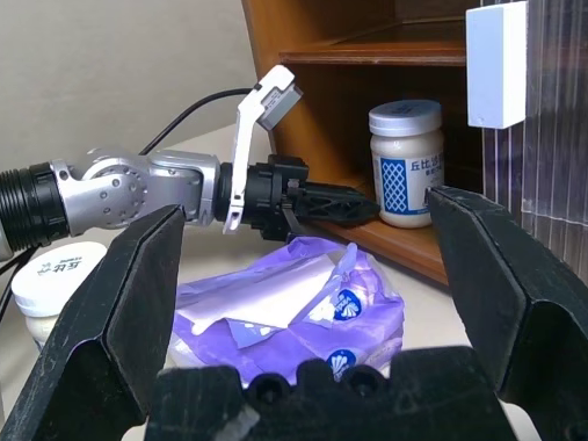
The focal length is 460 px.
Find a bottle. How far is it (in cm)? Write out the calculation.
Position in the image: (407, 143)
Edge pixels: (373, 166), (443, 162)
Size in the image = sqrt((443 - 373)^2 + (166 - 162)^2) = 70 px
Real size ≈ 5.2 cm
Depth = focal length * real size / size in the image = 460 * 5.2 / 70 = 34.2 cm
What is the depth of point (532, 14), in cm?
21.7
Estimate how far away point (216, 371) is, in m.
0.062
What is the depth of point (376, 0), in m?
0.471
